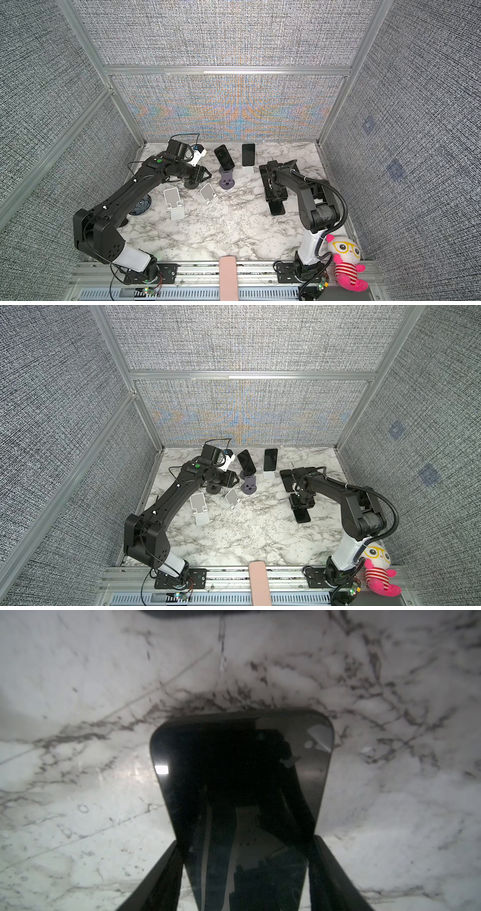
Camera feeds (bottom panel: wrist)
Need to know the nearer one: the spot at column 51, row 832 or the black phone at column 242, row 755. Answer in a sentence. Between the black phone at column 242, row 755 and the spot at column 51, row 832, the nearer to the camera turns out to be the black phone at column 242, row 755.
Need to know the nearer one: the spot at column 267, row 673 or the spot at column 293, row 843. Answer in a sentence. Between the spot at column 293, row 843 and the spot at column 267, row 673, the nearer to the camera turns out to be the spot at column 267, row 673.
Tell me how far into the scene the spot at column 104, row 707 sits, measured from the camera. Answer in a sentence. The distance between the lens and the spot at column 104, row 707 is 6.9 cm.
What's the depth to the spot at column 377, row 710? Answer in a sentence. Relative to the camera, the spot at column 377, row 710 sits at a depth of 7.0 cm.
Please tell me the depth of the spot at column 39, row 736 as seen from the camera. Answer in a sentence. Seen from the camera, the spot at column 39, row 736 lies at a depth of 7.4 cm.
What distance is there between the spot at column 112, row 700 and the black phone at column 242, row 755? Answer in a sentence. A straight line from the spot at column 112, row 700 to the black phone at column 242, row 755 would be 5.6 cm long.
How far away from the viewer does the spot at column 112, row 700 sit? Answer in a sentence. The distance from the camera to the spot at column 112, row 700 is 6.8 cm.
